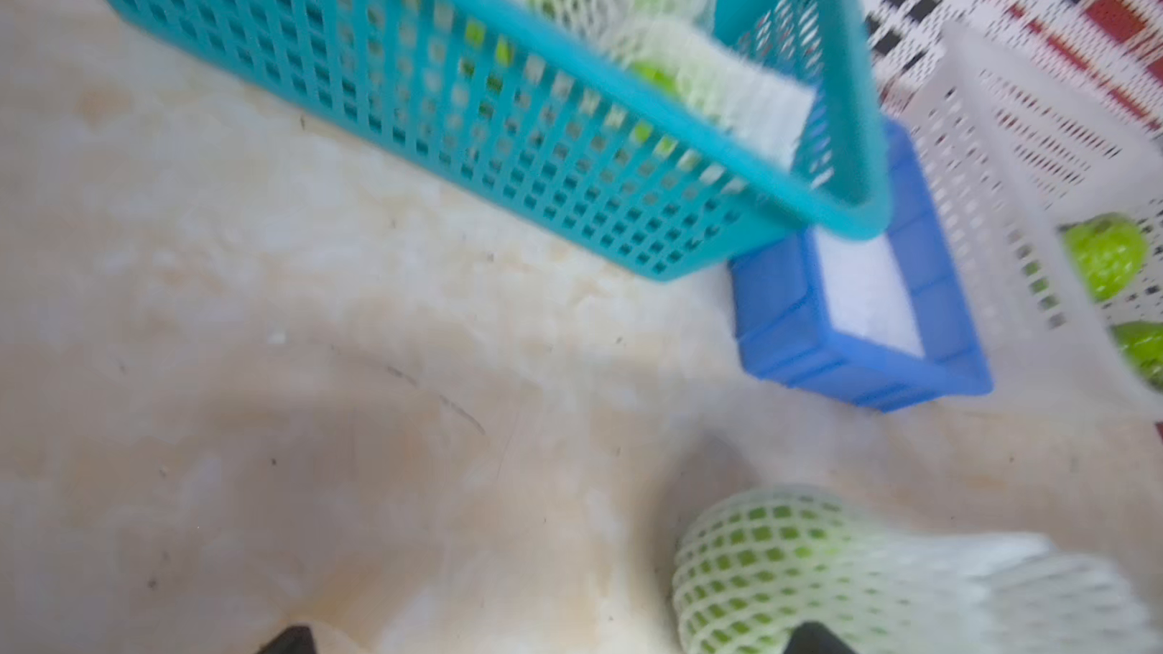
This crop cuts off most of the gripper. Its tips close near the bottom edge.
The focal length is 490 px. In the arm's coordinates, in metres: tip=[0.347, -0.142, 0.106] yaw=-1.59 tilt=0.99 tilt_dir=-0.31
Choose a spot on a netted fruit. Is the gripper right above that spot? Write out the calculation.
Netted fruit: pixel (786, 587)
Going straight down, the gripper lands at: (447, 645)
Gap right in the image ≈ 0.098 m
Gap up in the image ≈ 0.016 m
Image right, in the arm's axes = (cos(yaw), sin(yaw)) = (cos(-1.59), sin(-1.59)) = (-0.019, -1.000)
Image up, in the arm's axes = (-sin(yaw), cos(yaw)) = (1.000, -0.019)
Move = gap right × image right + gap up × image up = 0.098 × (-0.019, -1.000) + 0.016 × (1.000, -0.019) = (0.014, -0.098) m
New position = tip + move = (0.347, -0.142) + (0.014, -0.098) = (0.361, -0.240) m
Distance to move = √(0.014² + (-0.098)²) = 0.099 m
Lined up (within 0.02 m)? 0.099 ≥ 0.02, so no
